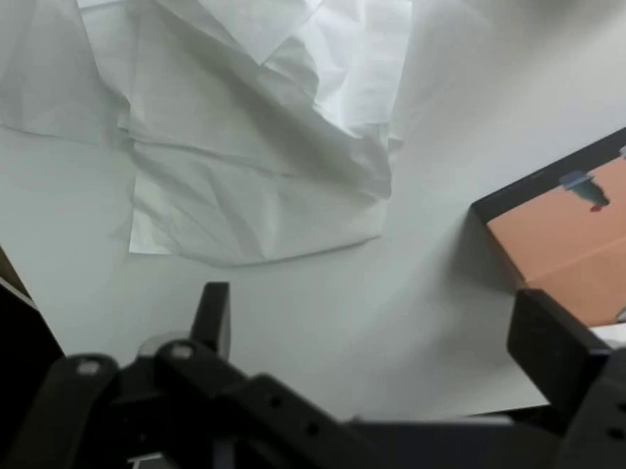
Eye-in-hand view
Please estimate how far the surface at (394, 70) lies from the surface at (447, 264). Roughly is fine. Roughly 191 millimeters.
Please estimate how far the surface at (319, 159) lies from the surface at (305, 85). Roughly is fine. Roughly 82 millimeters.
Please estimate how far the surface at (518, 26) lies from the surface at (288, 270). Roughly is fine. Roughly 266 millimeters.
